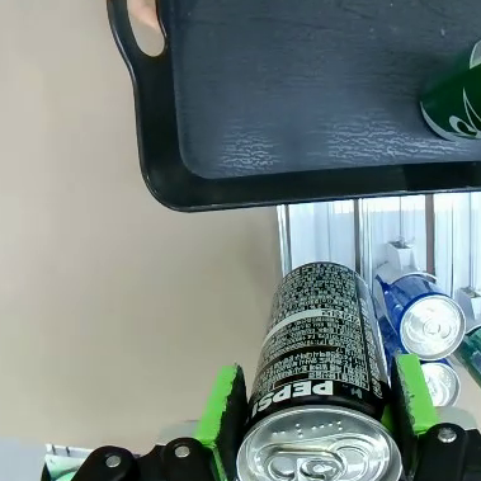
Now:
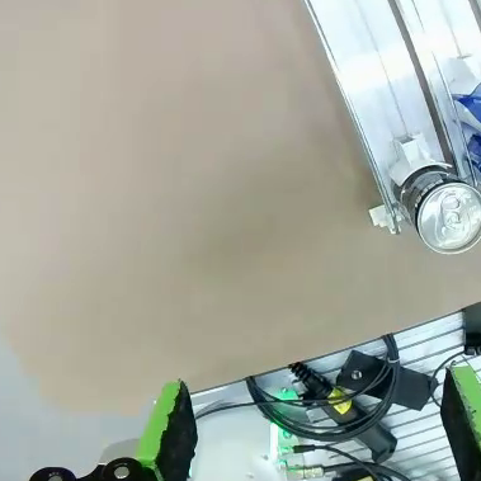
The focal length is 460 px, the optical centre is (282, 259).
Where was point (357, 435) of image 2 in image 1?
out of view
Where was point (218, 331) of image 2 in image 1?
[118, 407]
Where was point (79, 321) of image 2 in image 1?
[1, 353]
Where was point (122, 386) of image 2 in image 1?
[21, 422]
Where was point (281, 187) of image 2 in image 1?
[208, 306]
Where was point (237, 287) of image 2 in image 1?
[146, 376]
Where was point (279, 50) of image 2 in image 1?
hidden
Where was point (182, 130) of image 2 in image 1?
[141, 228]
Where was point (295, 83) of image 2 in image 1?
[249, 222]
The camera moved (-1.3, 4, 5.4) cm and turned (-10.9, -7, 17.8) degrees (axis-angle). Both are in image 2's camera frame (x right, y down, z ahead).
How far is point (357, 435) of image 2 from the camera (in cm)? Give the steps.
Match in image 1: out of view, so can't triangulate
Depth by eye ≈ 68.6 cm
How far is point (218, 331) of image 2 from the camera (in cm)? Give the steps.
Match in image 1: (118, 407)
Lens distortion: too large to triangulate
Depth by eye ≈ 50.1 cm
